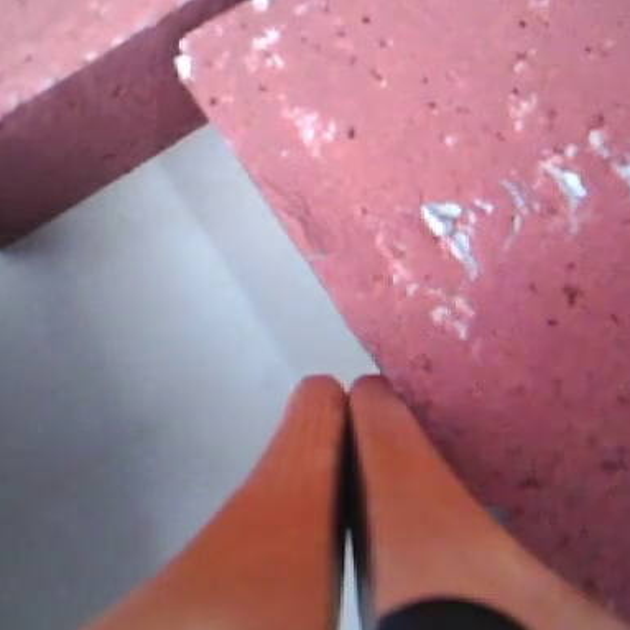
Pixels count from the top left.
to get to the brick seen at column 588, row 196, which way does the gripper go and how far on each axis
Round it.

3 centimetres right / 4 centimetres up / 1 centimetre forward.

